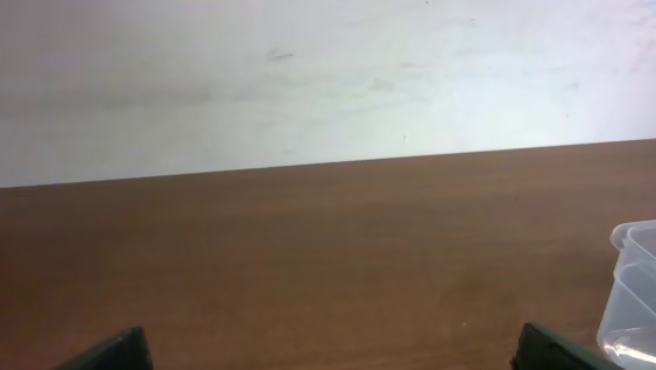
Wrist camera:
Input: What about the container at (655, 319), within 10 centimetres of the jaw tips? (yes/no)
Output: No.
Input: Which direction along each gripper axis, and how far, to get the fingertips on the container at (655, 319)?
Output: 21.0 centimetres to the right, 10.0 centimetres down, 12.0 centimetres forward.
